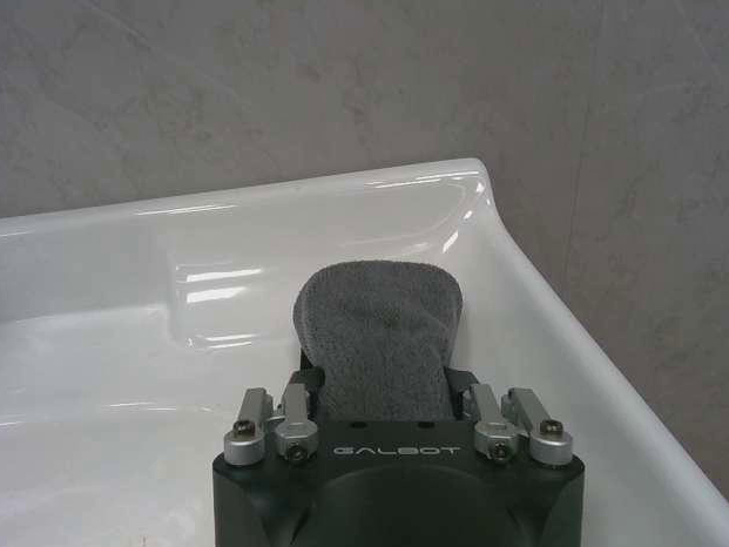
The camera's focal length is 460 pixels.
Question: How far off is point <81, 147> from whoever took this picture? In inches, please.
Answer: 11.6 inches.

Question: Tell me the distance from the viewpoint to point <143, 248>. In inches, please.
Answer: 12.1 inches.

Question: Which is the far one, point <108, 420> or point <503, 133>?
Answer: Point <503, 133>.

